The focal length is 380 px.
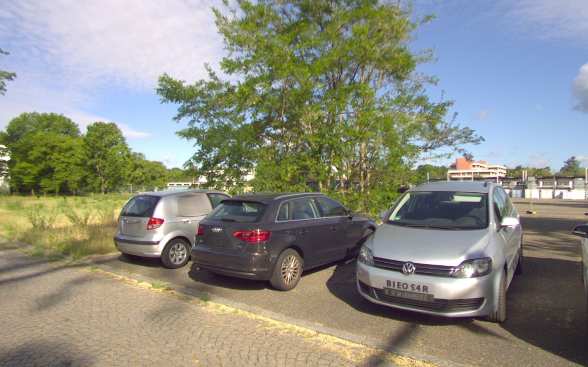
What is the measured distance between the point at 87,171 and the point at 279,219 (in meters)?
62.8

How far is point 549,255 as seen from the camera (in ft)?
25.4

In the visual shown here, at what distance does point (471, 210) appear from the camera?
241 inches

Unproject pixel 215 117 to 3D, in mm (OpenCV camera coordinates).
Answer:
(-2485, -2031, 12088)

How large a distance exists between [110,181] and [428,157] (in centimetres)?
5181

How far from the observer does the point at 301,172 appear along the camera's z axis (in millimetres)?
12519

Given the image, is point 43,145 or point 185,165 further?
point 43,145

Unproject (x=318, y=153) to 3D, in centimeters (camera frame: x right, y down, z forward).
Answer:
(88, -104, 1360)

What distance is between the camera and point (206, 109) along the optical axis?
40.5 feet

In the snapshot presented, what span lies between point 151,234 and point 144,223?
24cm

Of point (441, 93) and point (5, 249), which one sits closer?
point (5, 249)

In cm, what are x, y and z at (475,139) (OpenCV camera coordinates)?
(672, -159, 1415)

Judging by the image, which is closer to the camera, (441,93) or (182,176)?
(182,176)

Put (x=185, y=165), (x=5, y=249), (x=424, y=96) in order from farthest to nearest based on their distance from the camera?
(x=424, y=96) > (x=185, y=165) > (x=5, y=249)

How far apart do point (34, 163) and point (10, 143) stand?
20349mm

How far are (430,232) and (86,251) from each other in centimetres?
787

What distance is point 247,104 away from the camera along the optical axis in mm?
11839

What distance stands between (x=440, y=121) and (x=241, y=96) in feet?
20.7

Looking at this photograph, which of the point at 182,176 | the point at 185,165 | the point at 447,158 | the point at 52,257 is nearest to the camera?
the point at 52,257

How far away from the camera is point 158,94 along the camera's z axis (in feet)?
36.1

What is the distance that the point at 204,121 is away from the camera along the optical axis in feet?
40.8

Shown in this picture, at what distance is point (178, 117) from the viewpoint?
37.5ft

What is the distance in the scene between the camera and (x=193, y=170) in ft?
42.1
